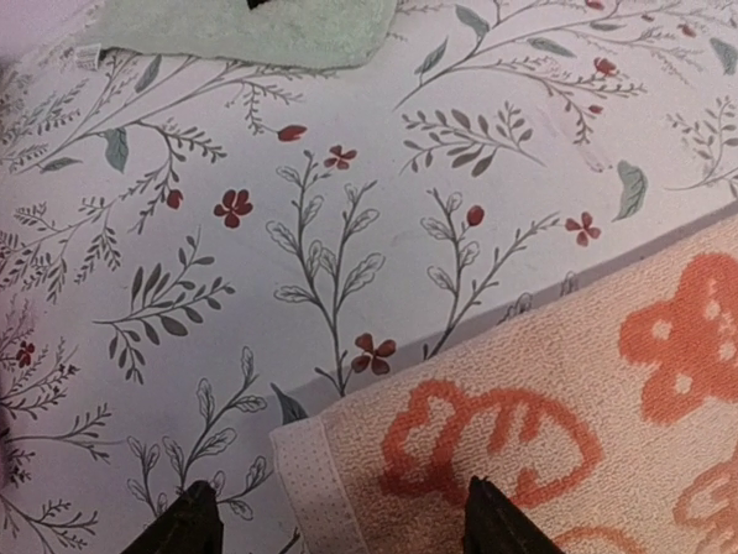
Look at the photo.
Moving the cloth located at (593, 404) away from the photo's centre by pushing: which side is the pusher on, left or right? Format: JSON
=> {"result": "left"}
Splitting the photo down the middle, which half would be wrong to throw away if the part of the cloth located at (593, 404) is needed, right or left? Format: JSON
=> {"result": "right"}
